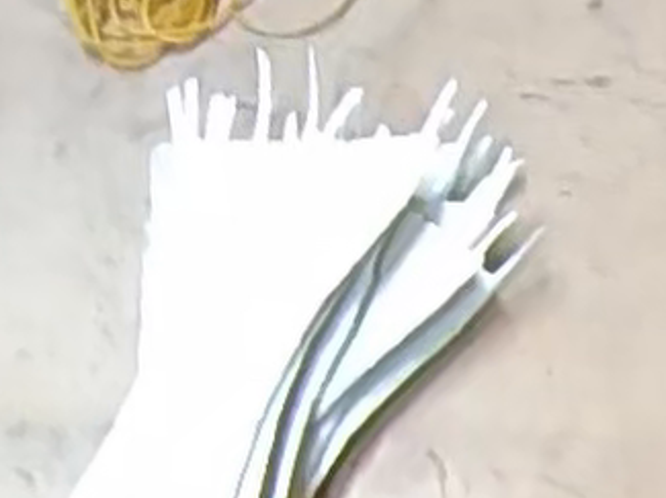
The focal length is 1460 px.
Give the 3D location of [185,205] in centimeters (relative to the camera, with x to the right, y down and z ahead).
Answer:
(-4.1, -1.2, 41.4)

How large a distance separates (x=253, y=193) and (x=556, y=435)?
108 millimetres

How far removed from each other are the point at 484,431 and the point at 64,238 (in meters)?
0.141

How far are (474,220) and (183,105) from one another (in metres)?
0.093

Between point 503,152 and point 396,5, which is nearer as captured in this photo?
point 503,152

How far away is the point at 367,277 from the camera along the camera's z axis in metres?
0.391

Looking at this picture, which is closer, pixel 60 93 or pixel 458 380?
pixel 458 380

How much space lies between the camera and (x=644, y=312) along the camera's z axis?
1.319ft

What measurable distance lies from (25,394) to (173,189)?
0.230ft

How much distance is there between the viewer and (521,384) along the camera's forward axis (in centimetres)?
39.0

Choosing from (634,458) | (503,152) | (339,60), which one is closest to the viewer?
(634,458)

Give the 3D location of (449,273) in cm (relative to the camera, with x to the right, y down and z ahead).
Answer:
(3.2, 0.7, 39.9)

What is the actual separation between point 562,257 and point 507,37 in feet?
0.288

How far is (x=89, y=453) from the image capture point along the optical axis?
15.32 inches

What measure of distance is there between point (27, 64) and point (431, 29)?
129 millimetres

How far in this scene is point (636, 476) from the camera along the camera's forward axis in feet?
1.212

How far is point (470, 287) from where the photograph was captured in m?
0.396

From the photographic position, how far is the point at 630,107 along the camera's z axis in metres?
0.448

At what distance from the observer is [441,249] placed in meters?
0.403

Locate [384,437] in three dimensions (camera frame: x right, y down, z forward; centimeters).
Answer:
(1.4, 5.0, 38.5)

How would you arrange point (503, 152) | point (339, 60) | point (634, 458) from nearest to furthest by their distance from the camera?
point (634, 458)
point (503, 152)
point (339, 60)

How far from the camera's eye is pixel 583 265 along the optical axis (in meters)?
0.413

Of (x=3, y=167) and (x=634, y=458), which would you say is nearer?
(x=634, y=458)
